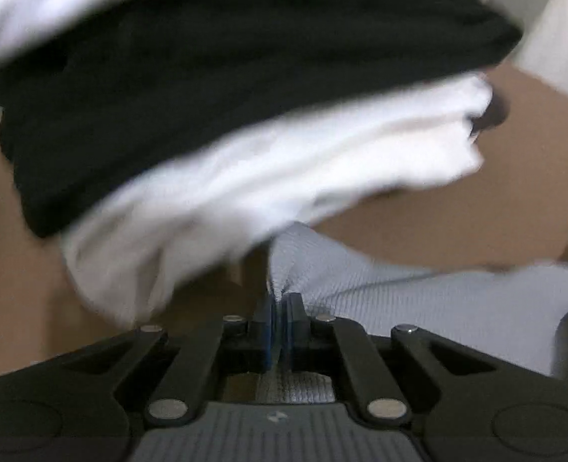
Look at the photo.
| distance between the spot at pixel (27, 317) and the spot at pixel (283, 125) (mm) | 204 |
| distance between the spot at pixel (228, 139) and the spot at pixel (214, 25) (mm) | 55 |
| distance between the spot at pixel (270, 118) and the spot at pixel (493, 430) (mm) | 156 |
